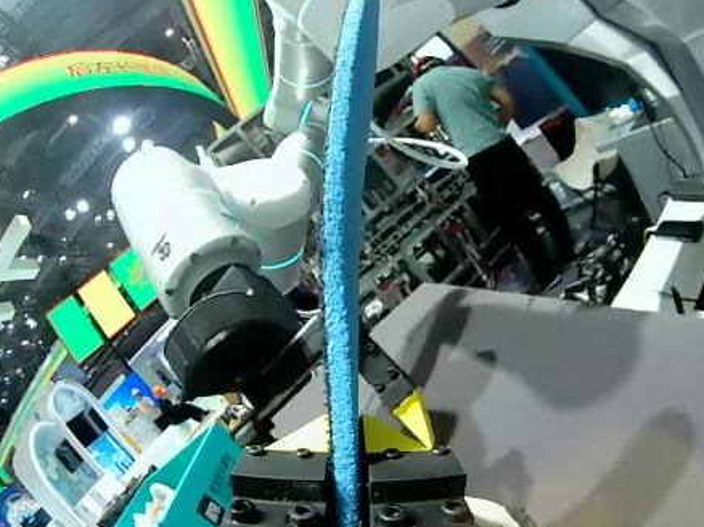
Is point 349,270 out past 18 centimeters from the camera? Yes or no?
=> no
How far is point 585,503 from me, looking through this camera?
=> 15.7 centimeters
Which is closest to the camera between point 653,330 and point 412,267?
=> point 653,330
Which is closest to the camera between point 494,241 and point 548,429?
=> point 548,429
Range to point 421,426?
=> 18.7 centimeters
